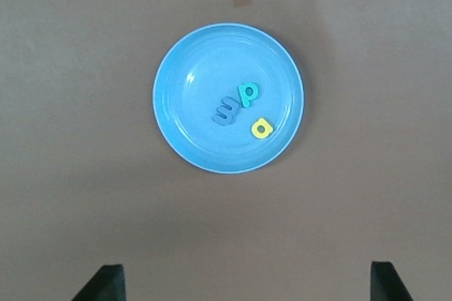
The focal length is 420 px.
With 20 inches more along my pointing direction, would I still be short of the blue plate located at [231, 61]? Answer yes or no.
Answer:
No.
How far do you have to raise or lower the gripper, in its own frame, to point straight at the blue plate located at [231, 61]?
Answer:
3.8 inches up.
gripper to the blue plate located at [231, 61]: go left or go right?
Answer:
Left.
